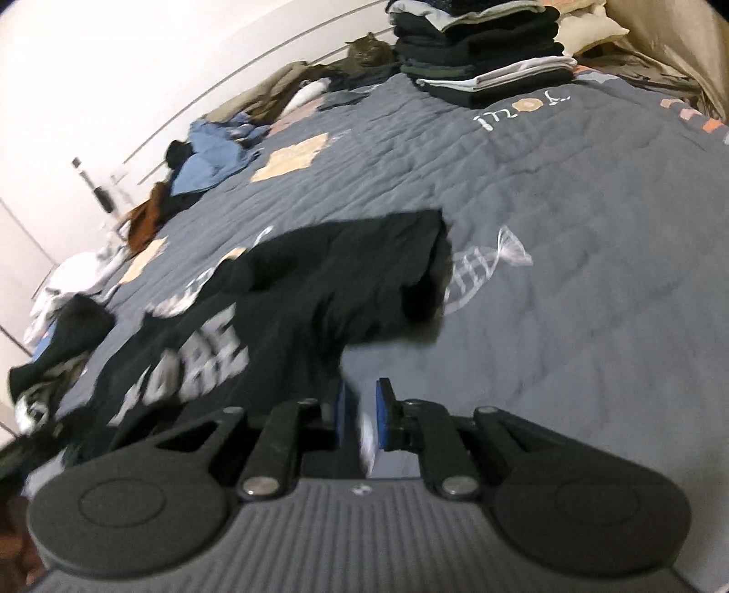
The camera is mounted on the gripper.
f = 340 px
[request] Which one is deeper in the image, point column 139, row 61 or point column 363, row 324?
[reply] point column 139, row 61
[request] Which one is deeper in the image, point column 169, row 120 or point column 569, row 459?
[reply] point column 169, row 120
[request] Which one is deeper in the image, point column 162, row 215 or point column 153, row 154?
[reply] point column 153, row 154
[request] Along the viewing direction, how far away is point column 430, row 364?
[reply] 9.7in
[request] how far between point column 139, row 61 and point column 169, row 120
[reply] 16.1in
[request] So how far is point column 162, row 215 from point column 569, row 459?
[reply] 48.4in
